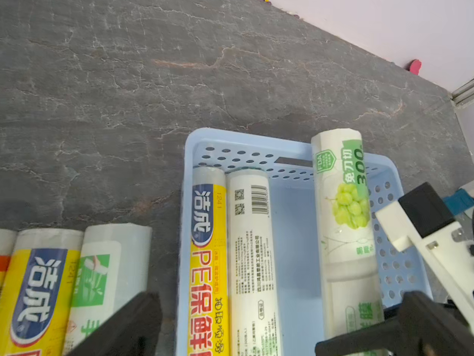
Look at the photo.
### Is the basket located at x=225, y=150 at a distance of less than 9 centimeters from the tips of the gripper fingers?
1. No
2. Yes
1.

